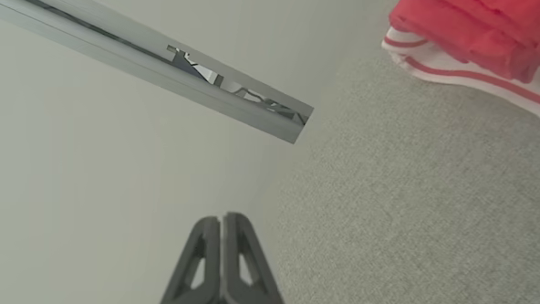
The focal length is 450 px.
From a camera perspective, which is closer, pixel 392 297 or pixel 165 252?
pixel 392 297

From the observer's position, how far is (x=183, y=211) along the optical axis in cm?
76.3

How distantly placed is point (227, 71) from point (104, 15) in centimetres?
20.0

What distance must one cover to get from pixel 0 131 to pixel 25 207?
0.132 metres

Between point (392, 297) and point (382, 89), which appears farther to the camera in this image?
point (382, 89)

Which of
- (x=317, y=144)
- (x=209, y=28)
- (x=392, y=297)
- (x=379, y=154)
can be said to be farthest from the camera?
(x=209, y=28)

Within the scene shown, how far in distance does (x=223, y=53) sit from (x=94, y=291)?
0.480 m

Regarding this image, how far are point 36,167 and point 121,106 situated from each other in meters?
0.175

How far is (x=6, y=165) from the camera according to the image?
0.682 m

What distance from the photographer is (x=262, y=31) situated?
0.703 m

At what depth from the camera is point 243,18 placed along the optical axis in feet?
2.266

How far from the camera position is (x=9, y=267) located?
2.391ft

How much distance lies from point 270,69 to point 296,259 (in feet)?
1.472

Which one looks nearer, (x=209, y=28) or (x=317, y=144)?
(x=317, y=144)

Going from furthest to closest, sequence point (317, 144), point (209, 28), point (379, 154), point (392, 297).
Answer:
point (209, 28), point (317, 144), point (379, 154), point (392, 297)

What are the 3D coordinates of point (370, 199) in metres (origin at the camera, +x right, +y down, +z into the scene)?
(0.060, 0.029, 0.277)

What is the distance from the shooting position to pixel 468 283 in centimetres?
19.0

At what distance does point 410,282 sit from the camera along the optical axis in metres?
0.217

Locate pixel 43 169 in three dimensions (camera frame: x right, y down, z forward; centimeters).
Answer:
(-36.9, 2.7, 69.6)

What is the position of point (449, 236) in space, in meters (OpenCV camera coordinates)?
(0.080, 0.039, 0.210)

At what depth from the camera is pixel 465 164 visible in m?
0.221

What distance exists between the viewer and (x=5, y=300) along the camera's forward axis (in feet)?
2.439

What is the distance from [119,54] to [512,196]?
1.995 feet
